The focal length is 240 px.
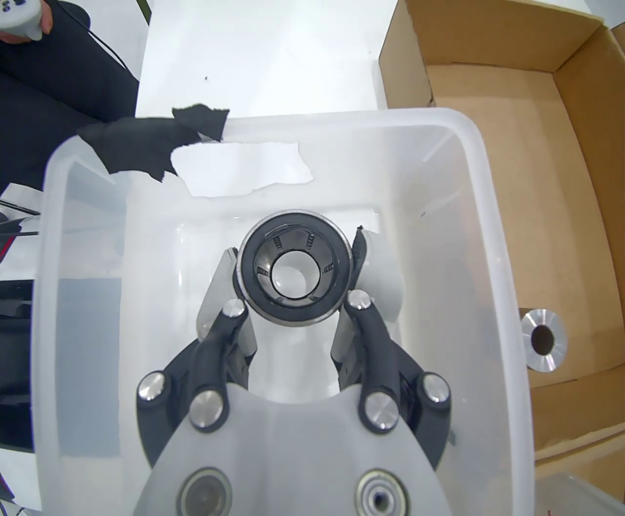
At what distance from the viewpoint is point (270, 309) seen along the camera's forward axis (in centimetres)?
10.3

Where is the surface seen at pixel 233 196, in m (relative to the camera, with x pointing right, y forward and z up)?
(-0.060, 0.191, 0.042)

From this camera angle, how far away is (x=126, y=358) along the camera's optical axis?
0.560 ft

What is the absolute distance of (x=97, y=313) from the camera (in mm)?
175

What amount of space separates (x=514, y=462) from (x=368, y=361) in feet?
0.263

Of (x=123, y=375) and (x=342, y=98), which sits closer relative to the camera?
(x=123, y=375)

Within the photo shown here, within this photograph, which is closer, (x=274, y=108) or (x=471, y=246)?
(x=471, y=246)

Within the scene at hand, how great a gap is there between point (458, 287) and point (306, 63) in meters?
0.243

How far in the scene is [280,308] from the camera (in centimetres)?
10.3

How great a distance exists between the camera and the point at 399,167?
0.455ft

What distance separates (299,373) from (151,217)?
170 millimetres

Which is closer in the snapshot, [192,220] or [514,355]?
[514,355]

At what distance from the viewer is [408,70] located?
0.166 m

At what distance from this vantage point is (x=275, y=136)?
0.105 metres

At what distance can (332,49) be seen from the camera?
228 millimetres

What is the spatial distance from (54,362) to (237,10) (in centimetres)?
34.0

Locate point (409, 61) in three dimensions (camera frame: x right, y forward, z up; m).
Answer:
(0.075, 0.162, 0.136)

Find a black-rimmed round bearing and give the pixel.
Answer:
(296, 267)
